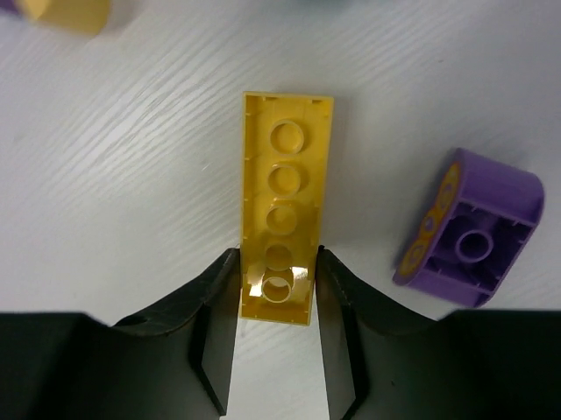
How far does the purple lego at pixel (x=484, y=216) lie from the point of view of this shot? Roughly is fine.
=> 0.12 m.
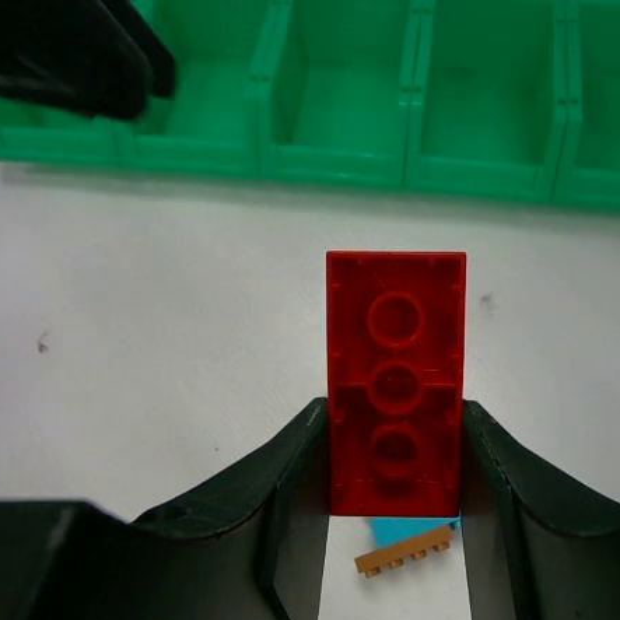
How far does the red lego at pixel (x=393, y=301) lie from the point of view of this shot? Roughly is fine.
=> 0.13 m.
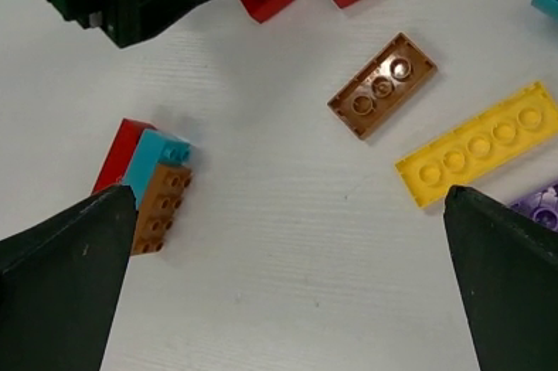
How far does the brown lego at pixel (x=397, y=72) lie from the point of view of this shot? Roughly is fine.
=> 0.34 m.
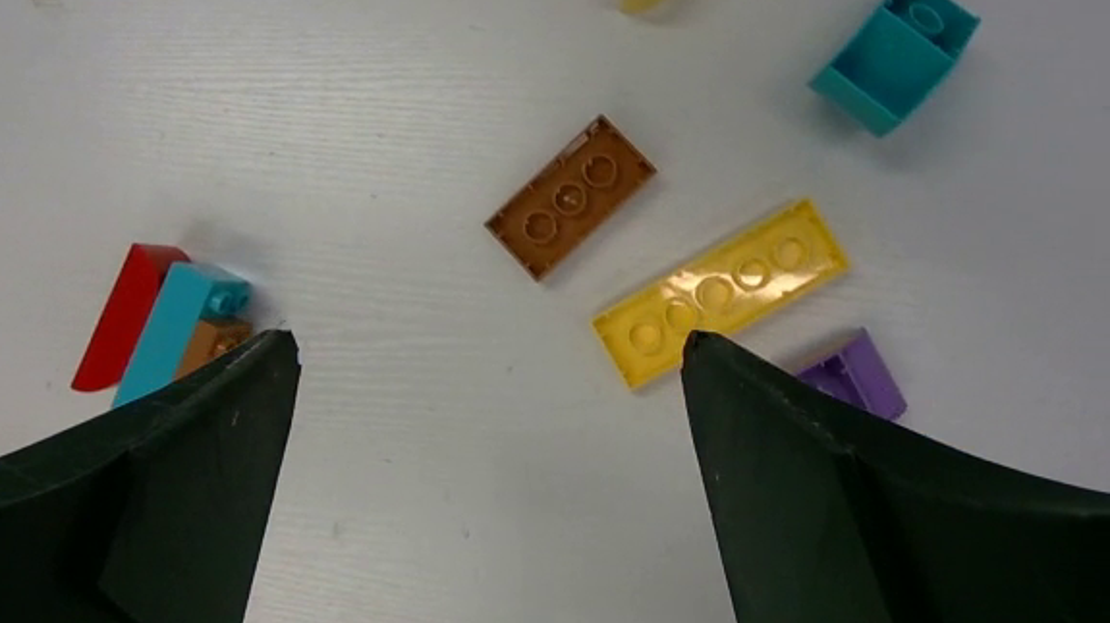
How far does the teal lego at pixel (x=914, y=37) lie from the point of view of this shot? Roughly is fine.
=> 0.24 m.
